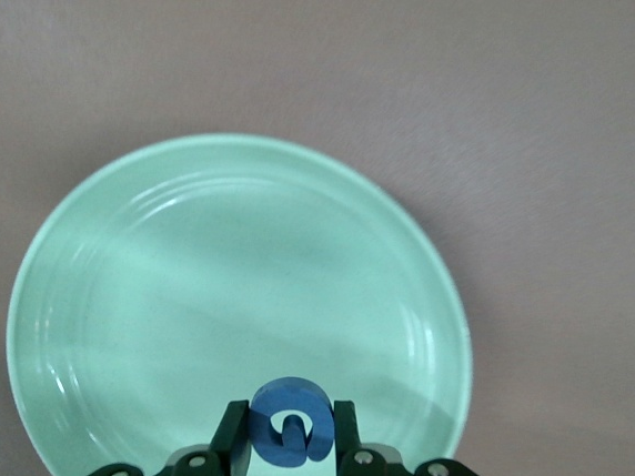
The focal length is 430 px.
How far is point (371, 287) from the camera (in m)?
0.188
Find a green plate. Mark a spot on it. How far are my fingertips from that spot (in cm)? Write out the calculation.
Where the fingertips would meet: pixel (290, 424), depth ≈ 16.4 cm
Green plate: pixel (213, 266), depth ≈ 19.3 cm
Forward = object depth - fingertip depth = 19.3 - 16.4 = 2.9 cm
Right of the fingertips ≈ -3.6 cm
Down from the fingertips ≈ -6.0 cm
Total distance = sqrt(forward^2 + right^2 + down^2) = sqrt(2.9^2 + (-3.6)^2 + (-6.0)^2) = 7.6 cm
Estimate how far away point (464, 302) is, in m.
0.190
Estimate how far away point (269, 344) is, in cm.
19.8
